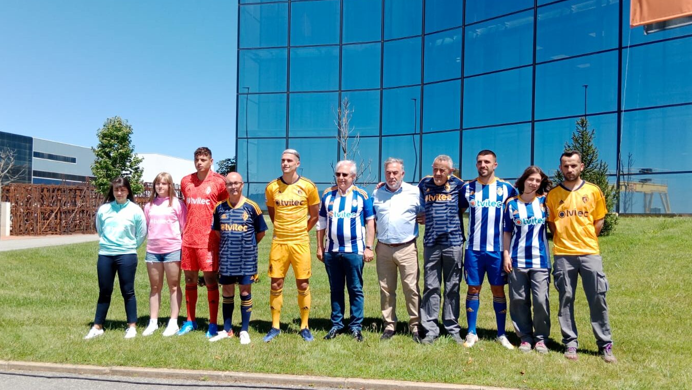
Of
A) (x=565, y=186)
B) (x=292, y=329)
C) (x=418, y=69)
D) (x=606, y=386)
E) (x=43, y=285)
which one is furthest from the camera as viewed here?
(x=418, y=69)

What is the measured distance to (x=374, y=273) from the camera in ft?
41.4

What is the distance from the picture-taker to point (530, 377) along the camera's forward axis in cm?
499

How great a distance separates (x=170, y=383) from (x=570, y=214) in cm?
428

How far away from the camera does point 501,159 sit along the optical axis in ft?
84.2

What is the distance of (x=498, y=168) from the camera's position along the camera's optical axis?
2504cm

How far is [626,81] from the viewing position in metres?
21.9

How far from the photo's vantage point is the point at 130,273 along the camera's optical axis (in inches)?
262

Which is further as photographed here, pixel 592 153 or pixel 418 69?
pixel 418 69

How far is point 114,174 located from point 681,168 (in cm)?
2834

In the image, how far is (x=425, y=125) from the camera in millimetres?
27956

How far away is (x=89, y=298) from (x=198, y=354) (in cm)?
494

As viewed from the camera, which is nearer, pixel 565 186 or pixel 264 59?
pixel 565 186

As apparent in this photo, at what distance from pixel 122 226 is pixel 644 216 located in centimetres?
2079

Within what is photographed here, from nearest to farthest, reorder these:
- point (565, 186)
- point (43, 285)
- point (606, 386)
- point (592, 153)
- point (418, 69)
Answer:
point (606, 386), point (565, 186), point (43, 285), point (592, 153), point (418, 69)

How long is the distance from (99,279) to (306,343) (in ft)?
8.48

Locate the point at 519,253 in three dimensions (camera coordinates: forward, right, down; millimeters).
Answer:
(5926, 1870, 628)

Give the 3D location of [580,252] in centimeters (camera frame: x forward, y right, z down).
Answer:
(570, 243, 60)

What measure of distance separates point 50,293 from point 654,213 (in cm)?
2090

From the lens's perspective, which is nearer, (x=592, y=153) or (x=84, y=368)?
(x=84, y=368)

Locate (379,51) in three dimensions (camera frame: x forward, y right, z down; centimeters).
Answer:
(2934, 179, -756)

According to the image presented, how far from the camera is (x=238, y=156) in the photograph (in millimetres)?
31497

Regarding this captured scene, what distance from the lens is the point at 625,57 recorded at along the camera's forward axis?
22.1m
